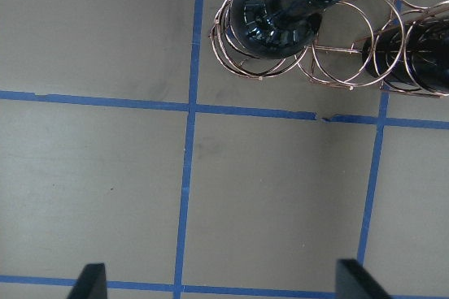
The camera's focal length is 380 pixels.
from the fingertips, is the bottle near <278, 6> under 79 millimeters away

No

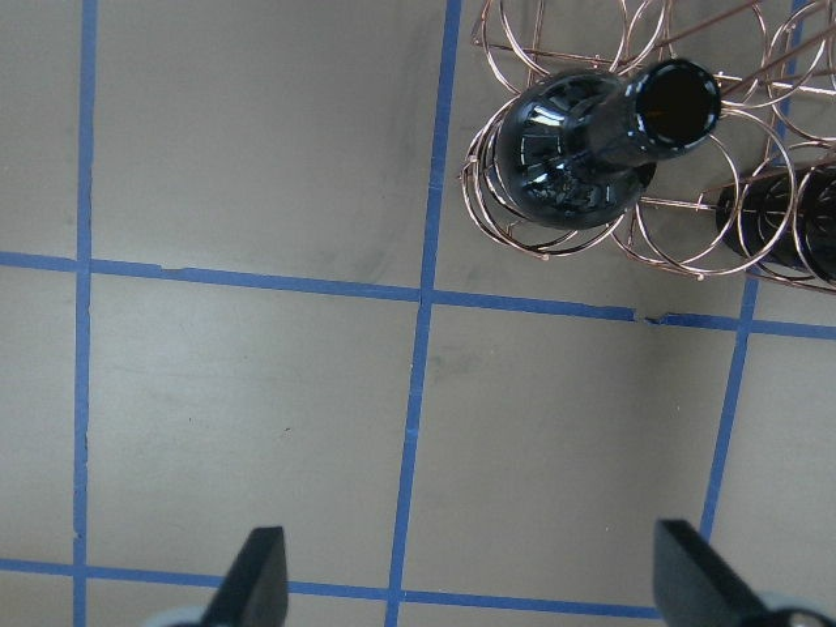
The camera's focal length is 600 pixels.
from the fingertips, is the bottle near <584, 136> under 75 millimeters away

No

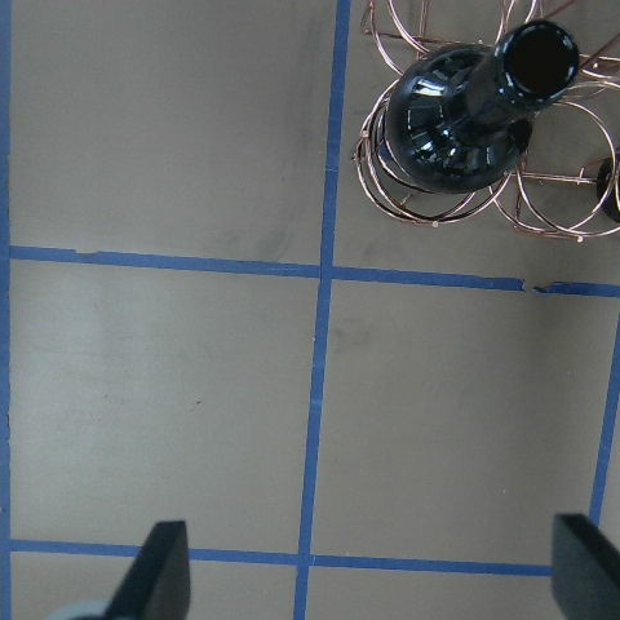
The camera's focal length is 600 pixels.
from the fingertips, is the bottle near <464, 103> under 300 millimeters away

Yes

